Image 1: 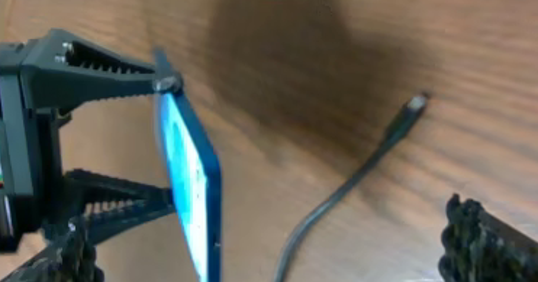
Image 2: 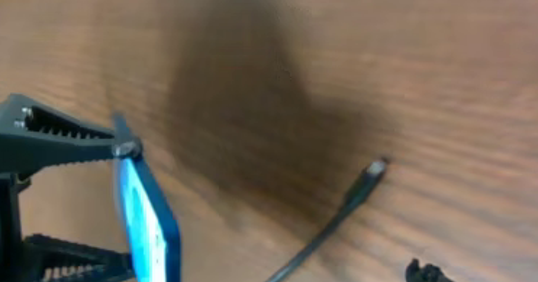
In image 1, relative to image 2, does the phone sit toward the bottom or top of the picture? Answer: Top
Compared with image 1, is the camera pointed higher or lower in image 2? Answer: Higher
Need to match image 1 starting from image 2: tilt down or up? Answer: Down
